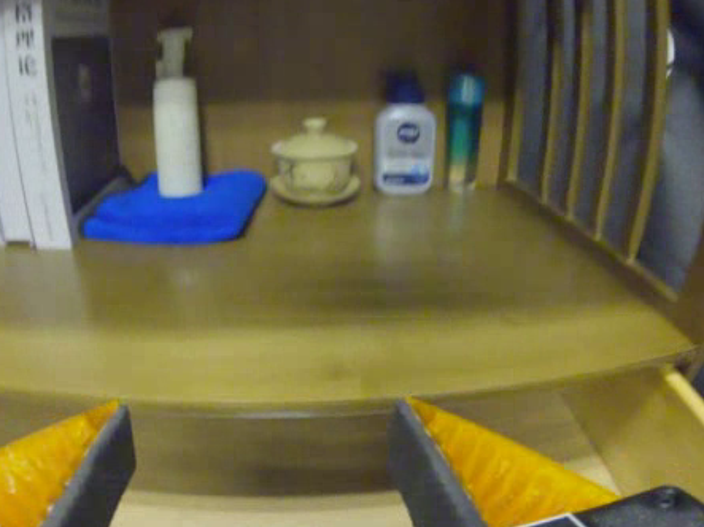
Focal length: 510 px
Input: Give me the range from the camera to the spot at pixel (297, 169).
Output: approximately 40.1 cm
Input: Give me the range from the camera to the spot at pixel (584, 316).
Output: approximately 28.3 cm
Input: Give me the range from the camera to the white pump bottle near (177, 115).
Output: approximately 38.0 cm
Input: Give me the range from the camera to the spot at pixel (259, 403).
Output: approximately 21.0 cm
Input: Give me the range from the camera to the spot at pixel (70, 334).
Output: approximately 23.9 cm
Input: Give me the range from the camera to the spot at pixel (655, 5).
Output: approximately 25.3 cm
Input: Say which is more distant from the camera: the spot at pixel (469, 307) or the spot at pixel (285, 411).
Output: the spot at pixel (469, 307)
